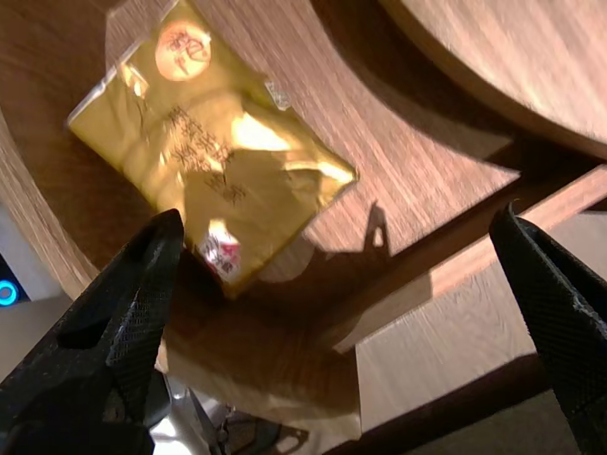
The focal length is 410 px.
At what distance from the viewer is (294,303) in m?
0.272

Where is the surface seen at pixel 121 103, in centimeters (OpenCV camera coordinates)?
(-9.6, -6.5, 21.0)

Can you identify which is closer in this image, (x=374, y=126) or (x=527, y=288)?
(x=527, y=288)

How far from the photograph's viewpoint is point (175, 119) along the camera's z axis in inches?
8.19

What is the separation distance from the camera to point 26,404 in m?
0.063

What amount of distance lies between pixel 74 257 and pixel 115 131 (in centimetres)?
7.0

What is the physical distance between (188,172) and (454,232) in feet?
0.521

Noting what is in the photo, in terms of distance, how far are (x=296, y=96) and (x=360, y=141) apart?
5.2 centimetres

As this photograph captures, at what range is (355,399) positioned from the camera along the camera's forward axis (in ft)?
0.661

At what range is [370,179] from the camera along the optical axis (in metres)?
0.262

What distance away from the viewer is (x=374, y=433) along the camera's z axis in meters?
0.810

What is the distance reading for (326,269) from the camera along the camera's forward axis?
270 millimetres

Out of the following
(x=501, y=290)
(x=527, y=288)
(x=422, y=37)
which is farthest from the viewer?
(x=501, y=290)

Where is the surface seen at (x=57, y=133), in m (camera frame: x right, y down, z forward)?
(-0.134, -0.051, 0.214)

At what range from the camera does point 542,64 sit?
0.160m

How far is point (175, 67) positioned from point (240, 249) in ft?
0.331

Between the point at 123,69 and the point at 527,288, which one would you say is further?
the point at 123,69

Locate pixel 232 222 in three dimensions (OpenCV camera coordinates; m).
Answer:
(-0.037, -0.003, 0.211)

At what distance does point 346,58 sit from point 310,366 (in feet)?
0.628

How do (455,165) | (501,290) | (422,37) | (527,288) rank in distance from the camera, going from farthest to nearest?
(501,290), (455,165), (422,37), (527,288)

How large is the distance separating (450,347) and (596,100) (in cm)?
72.4

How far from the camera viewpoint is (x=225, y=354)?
205mm
